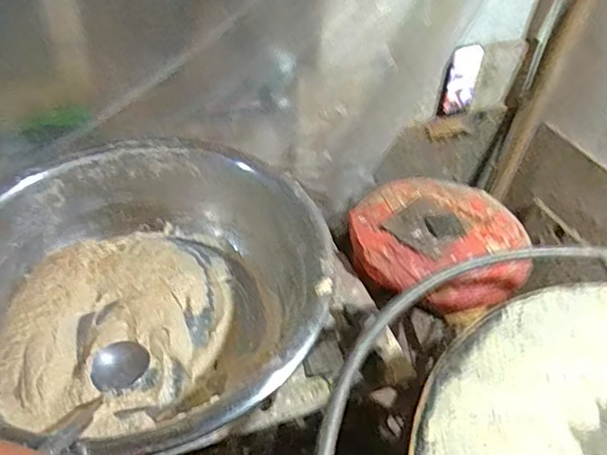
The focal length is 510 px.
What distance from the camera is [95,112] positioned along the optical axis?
0.948 meters

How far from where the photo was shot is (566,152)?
1.215 metres

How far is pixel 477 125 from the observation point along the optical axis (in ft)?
4.204

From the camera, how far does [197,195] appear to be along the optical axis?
0.991m

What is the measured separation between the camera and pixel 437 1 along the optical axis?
1.024 m

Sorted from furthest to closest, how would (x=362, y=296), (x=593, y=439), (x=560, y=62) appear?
(x=560, y=62) → (x=362, y=296) → (x=593, y=439)

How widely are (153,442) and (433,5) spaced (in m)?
0.922

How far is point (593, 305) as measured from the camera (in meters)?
0.701

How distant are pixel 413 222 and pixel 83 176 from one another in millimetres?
625

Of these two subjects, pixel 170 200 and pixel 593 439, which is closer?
pixel 593 439

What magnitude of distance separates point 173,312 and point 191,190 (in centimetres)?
25.3

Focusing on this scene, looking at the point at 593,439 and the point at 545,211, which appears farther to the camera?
the point at 545,211

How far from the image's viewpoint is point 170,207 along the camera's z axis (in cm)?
100.2

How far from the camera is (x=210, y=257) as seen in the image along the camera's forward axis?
100.1 centimetres

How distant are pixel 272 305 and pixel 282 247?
0.104 metres

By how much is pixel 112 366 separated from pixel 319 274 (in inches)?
14.02

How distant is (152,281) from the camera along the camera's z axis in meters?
0.909

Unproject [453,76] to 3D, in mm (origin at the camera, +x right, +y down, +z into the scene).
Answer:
(332, -337, 1174)

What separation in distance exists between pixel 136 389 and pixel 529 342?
55.2cm

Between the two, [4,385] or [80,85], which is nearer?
[4,385]

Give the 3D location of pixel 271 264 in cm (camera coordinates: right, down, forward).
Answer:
(-6.1, 6.7, 94.5)

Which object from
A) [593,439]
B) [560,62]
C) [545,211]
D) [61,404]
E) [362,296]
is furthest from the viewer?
[545,211]

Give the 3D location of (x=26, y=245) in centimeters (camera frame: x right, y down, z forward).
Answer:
(-49.6, 3.3, 88.8)
